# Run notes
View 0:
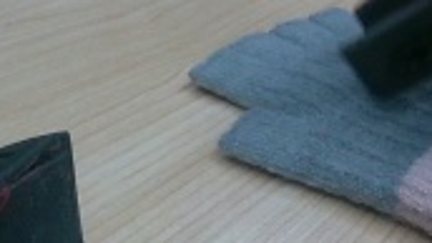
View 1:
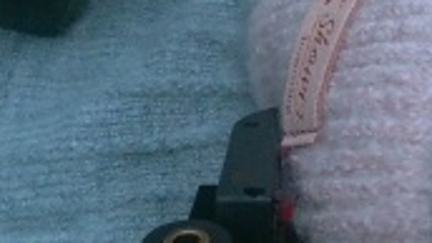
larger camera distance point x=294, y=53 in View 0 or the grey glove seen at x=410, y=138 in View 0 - Point x=294, y=53 in View 0.
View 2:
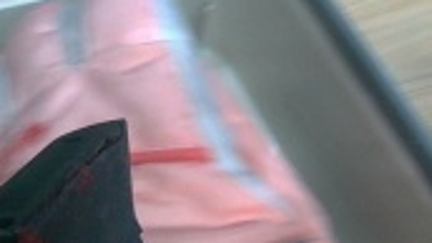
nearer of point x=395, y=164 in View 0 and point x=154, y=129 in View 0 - Point x=395, y=164 in View 0.
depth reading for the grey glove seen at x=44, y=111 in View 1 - 13 centimetres.
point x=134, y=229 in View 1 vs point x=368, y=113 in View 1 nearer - Point x=368, y=113 in View 1.
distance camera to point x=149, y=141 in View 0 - 21 centimetres.
